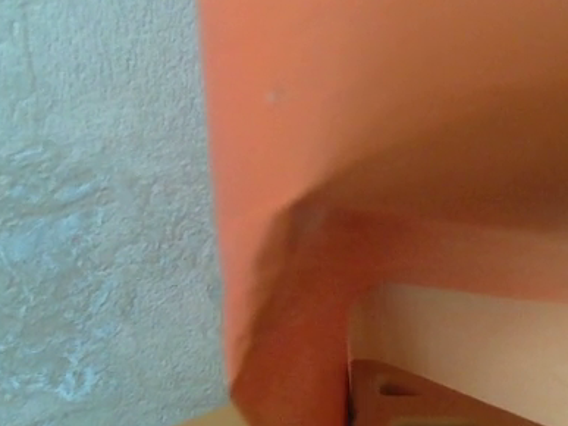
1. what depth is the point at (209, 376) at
The camera is 10 centimeters from the point at (209, 376).
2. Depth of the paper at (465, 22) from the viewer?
The camera is 10 centimeters from the paper at (465, 22).
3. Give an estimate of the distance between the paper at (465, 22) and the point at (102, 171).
Looks like 7 centimeters.
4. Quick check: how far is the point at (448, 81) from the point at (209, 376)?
My estimate is 7 centimeters.
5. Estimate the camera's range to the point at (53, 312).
That's 10 centimeters.
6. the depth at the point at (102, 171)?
10 centimeters, roughly.
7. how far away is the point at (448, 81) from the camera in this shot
It's about 10 centimeters away.
